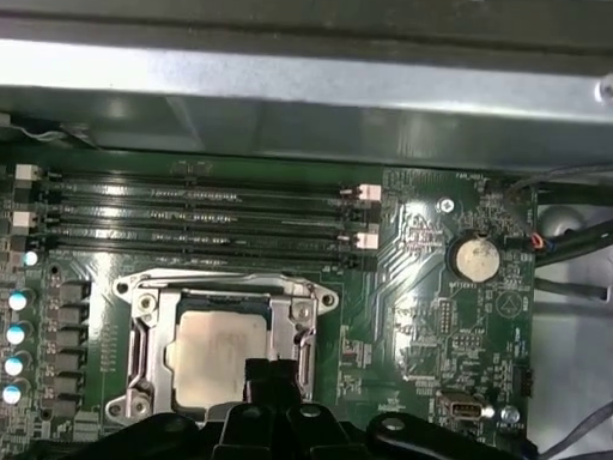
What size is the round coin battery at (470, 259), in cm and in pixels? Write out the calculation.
Physical size ≈ 2.3 cm
Edge pixels: (449, 259), (501, 259)
Size in pixels = 501 - 449 = 52 px
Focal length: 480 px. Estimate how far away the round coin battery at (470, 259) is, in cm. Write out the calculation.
Depth = focal length * physical size / size in pixels = 480 * 2.3 / 52 = 21.2 cm
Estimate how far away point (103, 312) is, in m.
0.216
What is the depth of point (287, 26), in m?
0.070
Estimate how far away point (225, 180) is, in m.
0.217
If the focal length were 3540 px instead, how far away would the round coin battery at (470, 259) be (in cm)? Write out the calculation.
Depth = focal length * physical size / size in pixels = 3540 * 2.3 / 52 = 156.6 cm
